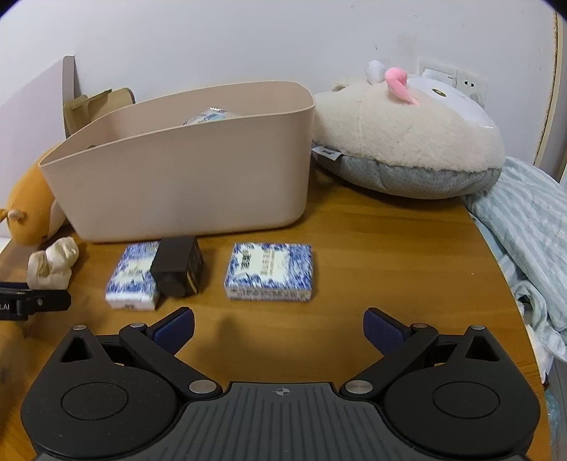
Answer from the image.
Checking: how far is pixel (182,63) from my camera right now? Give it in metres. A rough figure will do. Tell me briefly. Pixel (182,63) lies at roughly 0.42 metres from the camera.
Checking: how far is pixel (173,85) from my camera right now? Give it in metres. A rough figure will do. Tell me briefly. Pixel (173,85) lies at roughly 0.45 metres from the camera.
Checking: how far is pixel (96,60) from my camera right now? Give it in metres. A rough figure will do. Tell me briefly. Pixel (96,60) lies at roughly 0.39 metres from the camera.
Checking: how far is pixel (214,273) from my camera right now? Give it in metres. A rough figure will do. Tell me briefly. Pixel (214,273) lies at roughly 0.22 metres from the camera.
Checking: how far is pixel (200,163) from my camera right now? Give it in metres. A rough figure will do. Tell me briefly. Pixel (200,163) lies at roughly 0.19 metres from the camera.
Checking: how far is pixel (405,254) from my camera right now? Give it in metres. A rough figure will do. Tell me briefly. Pixel (405,254) lies at roughly 0.23 metres from the camera.
